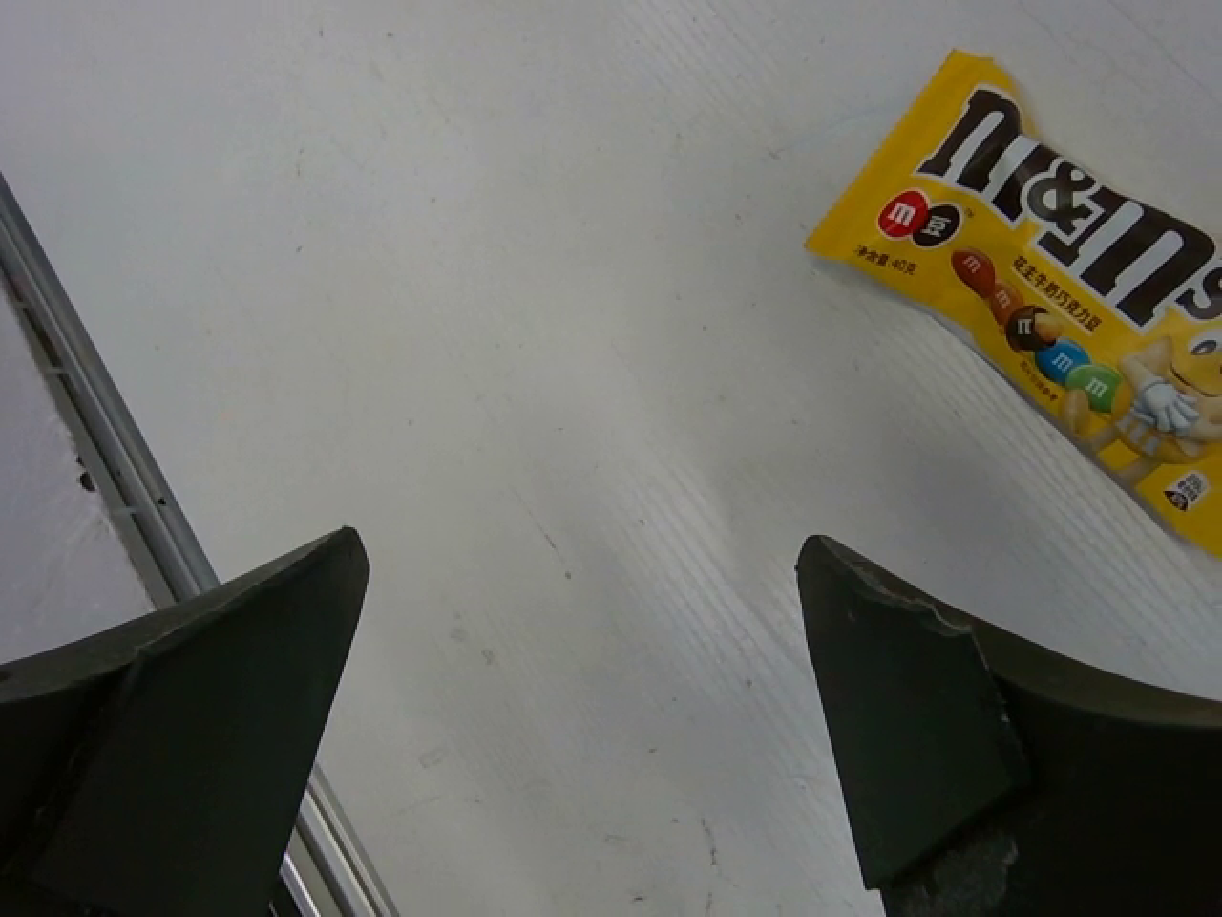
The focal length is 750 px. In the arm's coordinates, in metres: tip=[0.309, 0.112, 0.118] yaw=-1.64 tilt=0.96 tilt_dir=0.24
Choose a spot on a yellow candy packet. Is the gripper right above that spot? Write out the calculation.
Yellow candy packet: at (1089, 291)
Going straight down, the gripper lands at: (719, 523)
Offset right in the picture ≈ 0.100 m
Offset up in the picture ≈ 0.061 m
Picture right, in the arm's axes = (cos(yaw), sin(yaw)) = (cos(-1.64), sin(-1.64)) = (-0.069, -0.998)
Picture up, in the arm's axes = (-sin(yaw), cos(yaw)) = (0.998, -0.069)
Move = offset right × picture right + offset up × picture up = 0.100 × (-0.069, -0.998) + 0.061 × (0.998, -0.069) = (0.054, -0.104) m
New position = tip + move = (0.309, 0.112) + (0.054, -0.104) = (0.363, 0.008) m
Length of the move = √(0.054² + (-0.104)²) = 0.117 m
Lined up (within 0.02 m)? 0.117 ≥ 0.02, so no
